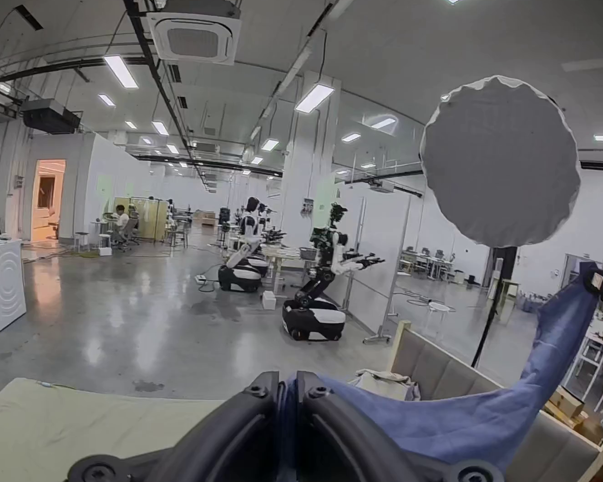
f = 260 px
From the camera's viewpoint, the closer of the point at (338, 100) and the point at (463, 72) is the point at (463, 72).
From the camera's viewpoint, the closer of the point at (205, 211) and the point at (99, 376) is the point at (99, 376).
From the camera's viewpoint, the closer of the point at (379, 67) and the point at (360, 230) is the point at (360, 230).
